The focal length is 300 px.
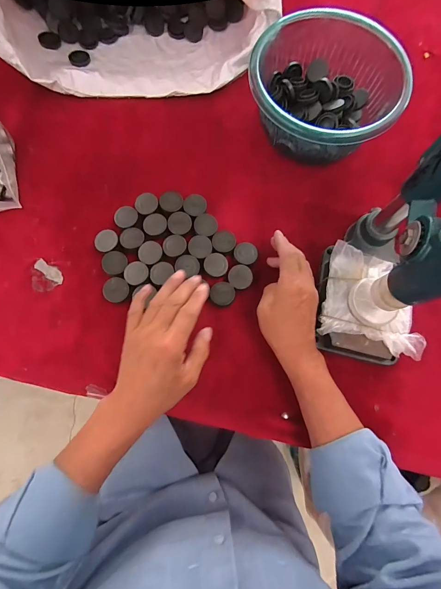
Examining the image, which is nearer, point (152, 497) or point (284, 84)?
point (152, 497)

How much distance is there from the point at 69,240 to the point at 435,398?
0.533 metres

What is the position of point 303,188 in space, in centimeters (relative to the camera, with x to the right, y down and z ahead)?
(12.5, -15.8, 44.4)

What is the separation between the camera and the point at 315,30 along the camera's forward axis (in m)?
0.434

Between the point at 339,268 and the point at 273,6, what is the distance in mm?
377

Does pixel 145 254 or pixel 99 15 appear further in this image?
pixel 99 15

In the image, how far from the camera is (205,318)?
0.396 metres

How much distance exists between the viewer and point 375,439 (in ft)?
1.044

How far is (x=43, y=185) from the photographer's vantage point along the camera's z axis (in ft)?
1.431

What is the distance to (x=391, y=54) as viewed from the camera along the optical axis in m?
0.410

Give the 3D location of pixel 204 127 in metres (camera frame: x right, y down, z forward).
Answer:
(-0.025, -0.268, 0.477)

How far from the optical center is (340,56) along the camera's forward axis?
46.1cm

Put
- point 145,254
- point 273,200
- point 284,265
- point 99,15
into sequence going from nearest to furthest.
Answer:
1. point 284,265
2. point 145,254
3. point 273,200
4. point 99,15

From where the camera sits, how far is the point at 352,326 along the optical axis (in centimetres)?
36.6

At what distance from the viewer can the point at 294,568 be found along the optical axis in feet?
0.931

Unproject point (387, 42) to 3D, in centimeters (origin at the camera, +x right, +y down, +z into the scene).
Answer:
(22.9, -34.4, 40.6)

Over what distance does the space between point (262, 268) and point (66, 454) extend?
0.310m

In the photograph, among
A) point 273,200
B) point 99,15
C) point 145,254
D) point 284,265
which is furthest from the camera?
point 99,15

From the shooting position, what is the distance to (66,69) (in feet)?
1.529

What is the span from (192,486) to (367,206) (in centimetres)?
46.5

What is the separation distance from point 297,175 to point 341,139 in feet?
0.279

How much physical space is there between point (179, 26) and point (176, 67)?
0.083 metres

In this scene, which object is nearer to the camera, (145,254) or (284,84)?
(145,254)
